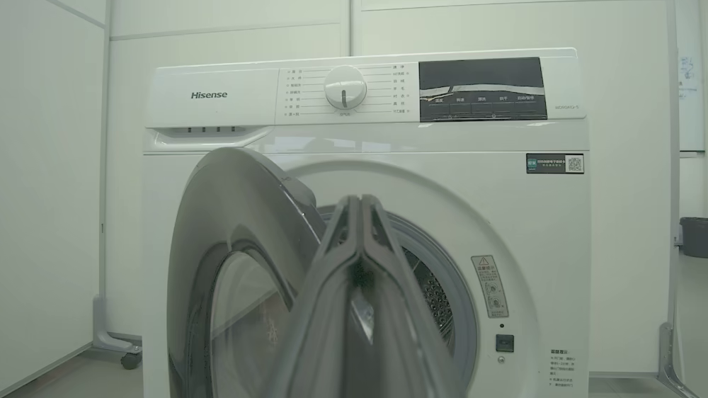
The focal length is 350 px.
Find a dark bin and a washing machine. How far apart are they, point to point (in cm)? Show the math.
Dark bin: pixel (701, 227), depth ≈ 249.0 cm
Washing machine: pixel (437, 132), depth ≈ 42.8 cm
Gap in the image plane ≈ 252.8 cm
Depth gap = 249.0 - 42.8 = 206.2 cm
Total distance = √(gap in the image plane² + depth gap²) = √(252.8² + 206.2²) = 326.2 cm
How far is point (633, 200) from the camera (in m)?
0.998
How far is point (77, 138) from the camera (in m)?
1.123
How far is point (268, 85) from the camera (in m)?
0.467
